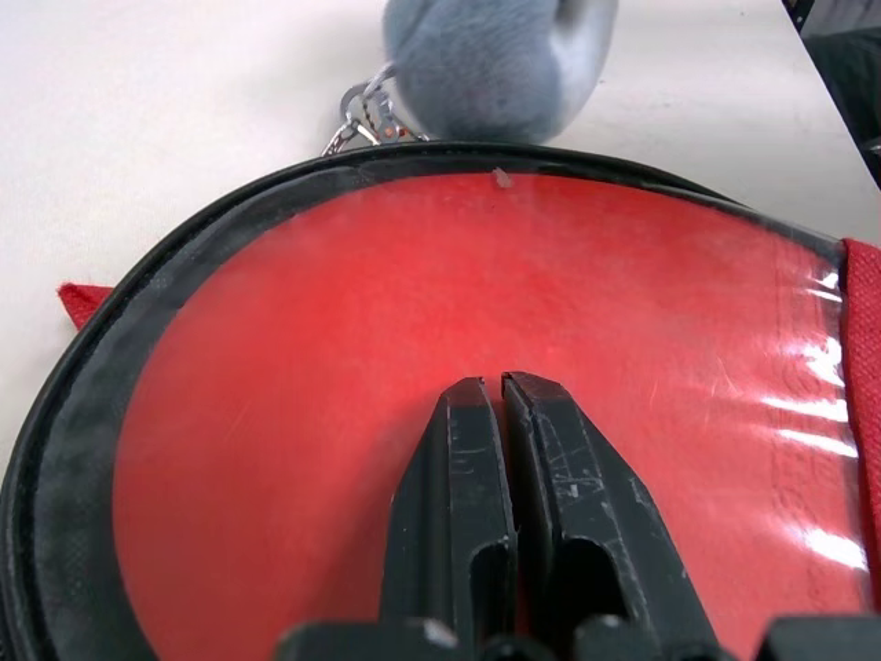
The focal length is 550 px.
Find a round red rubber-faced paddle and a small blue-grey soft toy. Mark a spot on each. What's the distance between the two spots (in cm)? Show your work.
Round red rubber-faced paddle: at (289, 389), depth ≈ 10.7 cm
Small blue-grey soft toy: at (487, 69), depth ≈ 14.6 cm
Offset across the image ≈ 9.3 cm
Depth offset = 14.6 − 10.7 = 3.9 cm
Distance = √(offset across the image² + depth offset²) = √(9.3² + 3.9²) = 10.1 cm
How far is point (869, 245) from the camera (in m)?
0.126
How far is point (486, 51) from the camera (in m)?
0.143
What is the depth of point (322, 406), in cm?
10.5
